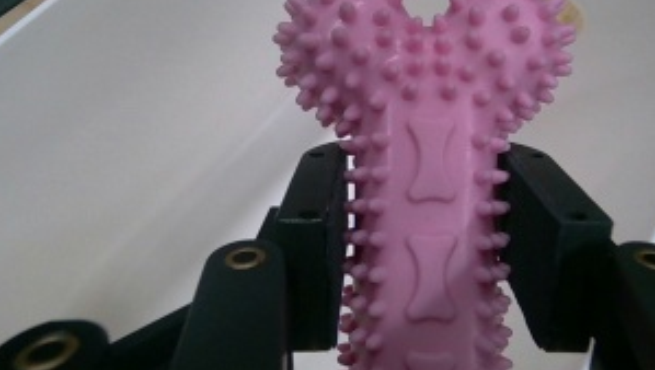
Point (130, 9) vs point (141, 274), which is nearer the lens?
point (130, 9)

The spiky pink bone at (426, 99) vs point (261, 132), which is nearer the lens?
the spiky pink bone at (426, 99)

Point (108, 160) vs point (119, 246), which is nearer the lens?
point (108, 160)

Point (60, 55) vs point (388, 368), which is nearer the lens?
point (388, 368)

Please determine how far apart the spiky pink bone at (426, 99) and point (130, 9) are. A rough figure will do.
6 in

